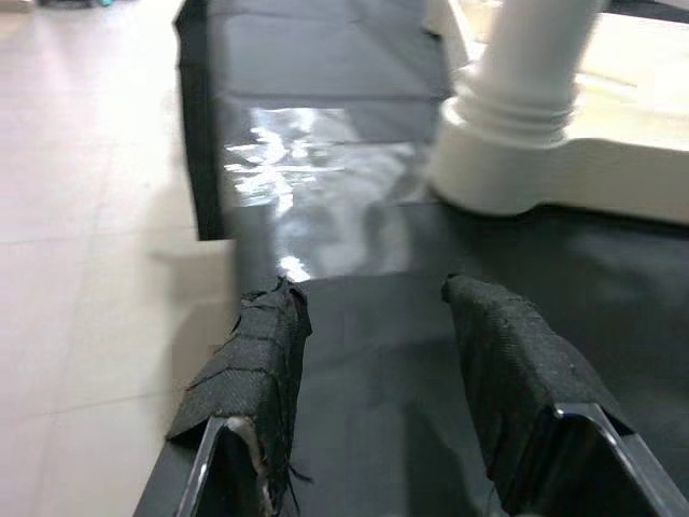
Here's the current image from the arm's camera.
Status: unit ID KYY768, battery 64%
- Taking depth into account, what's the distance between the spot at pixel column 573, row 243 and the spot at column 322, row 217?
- 10.4 cm
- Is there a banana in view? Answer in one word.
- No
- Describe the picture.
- Two gripper fingers wrapped in dark fabric reach over a black surface with a shiny clear patch, beside a rounded white post and a pale tiled floor.
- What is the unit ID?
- KYY768
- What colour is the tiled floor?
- The tiled floor is a pale cream colour.
